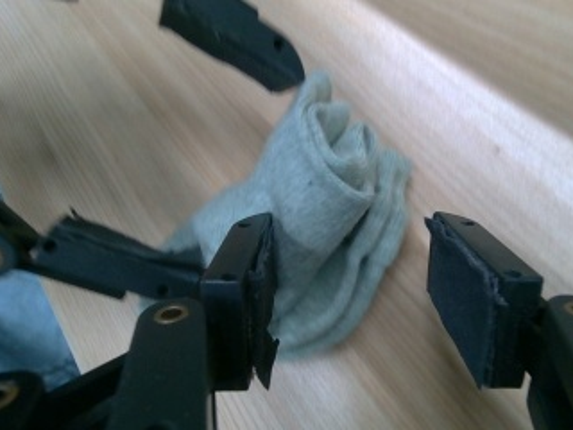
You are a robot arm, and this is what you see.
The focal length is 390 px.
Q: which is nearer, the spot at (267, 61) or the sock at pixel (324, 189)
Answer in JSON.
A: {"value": "sock at pixel (324, 189)"}
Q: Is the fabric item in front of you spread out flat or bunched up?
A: It is bunched up.
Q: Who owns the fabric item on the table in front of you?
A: Can't tell from the photo.
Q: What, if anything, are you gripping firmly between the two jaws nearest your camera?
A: Nothing, they aren't closed.
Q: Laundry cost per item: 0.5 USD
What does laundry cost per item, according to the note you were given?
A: It costs 0.5 USD per item.
